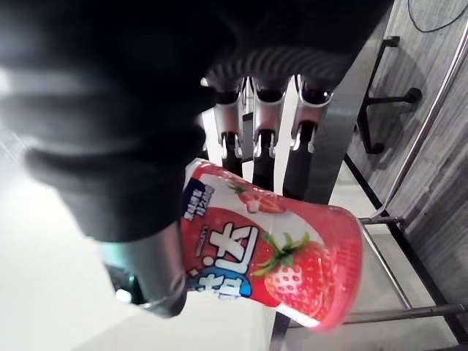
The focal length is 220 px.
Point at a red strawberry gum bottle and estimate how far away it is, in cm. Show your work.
Pixel: (281, 252)
Edges: (249, 298), (282, 197)
Span in the image = sqrt((282 - 249)^2 + (298 - 197)^2) = 106 px
Actual span: about 4.8 cm
Depth = focal length * actual span / span in the image = 220 * 4.8 / 106 = 10.0 cm
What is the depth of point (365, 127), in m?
1.124
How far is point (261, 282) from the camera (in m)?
0.095
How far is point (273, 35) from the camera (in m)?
0.060
